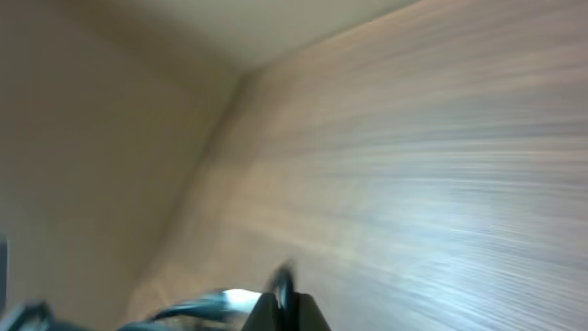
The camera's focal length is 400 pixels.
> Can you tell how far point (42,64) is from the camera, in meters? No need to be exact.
About 0.83m.
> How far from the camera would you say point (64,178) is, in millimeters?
Approximately 853mm.
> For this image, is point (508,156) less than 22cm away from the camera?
no
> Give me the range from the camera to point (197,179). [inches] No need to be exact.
Approximately 37in.
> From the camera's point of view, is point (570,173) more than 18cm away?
yes
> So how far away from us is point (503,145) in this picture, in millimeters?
Maybe 345mm.
